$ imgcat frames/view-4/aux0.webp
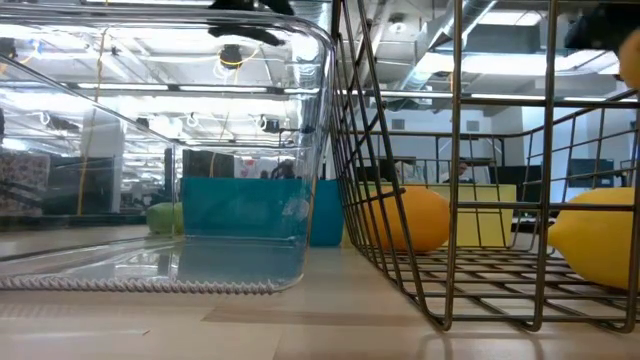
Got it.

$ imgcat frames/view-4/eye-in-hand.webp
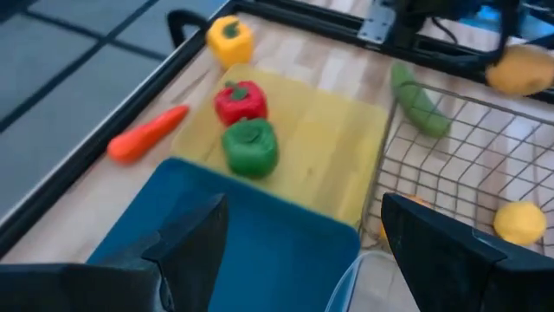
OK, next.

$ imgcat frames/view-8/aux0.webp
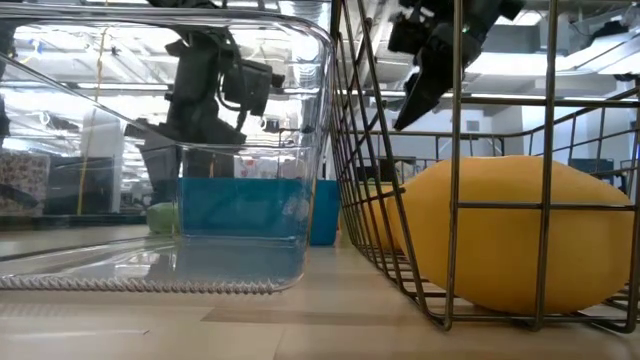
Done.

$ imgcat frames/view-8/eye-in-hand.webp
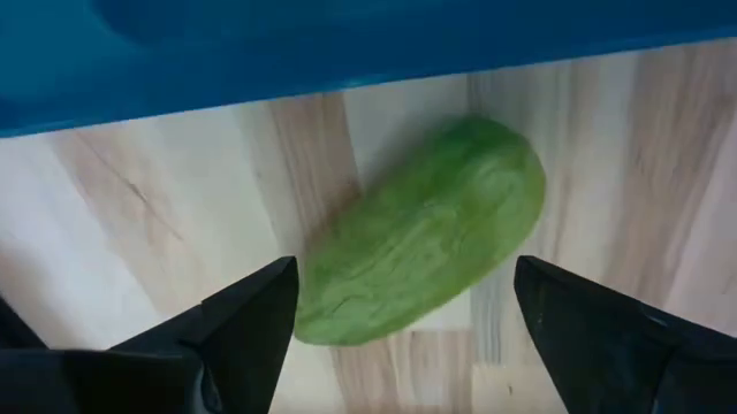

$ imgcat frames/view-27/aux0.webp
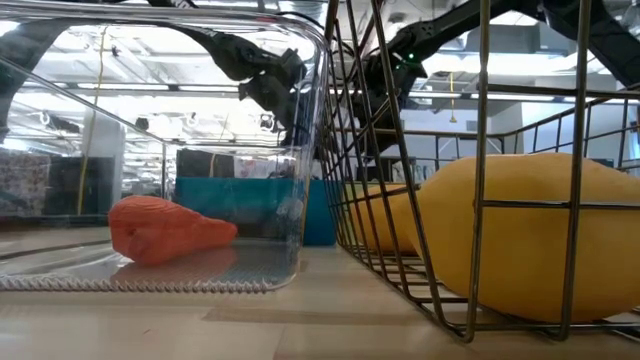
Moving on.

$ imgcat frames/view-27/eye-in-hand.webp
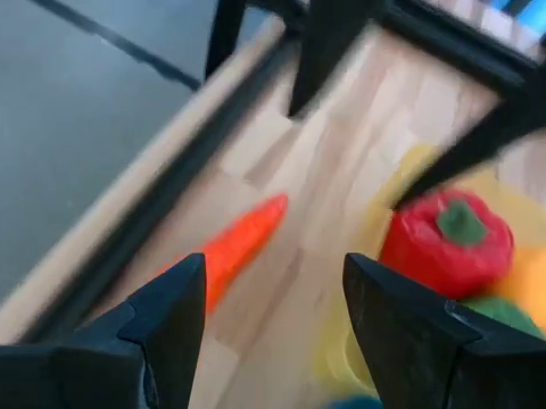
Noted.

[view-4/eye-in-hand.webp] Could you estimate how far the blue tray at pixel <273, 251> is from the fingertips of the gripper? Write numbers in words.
twenty-seven centimetres
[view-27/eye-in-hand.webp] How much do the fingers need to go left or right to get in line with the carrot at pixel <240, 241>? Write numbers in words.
left one centimetre
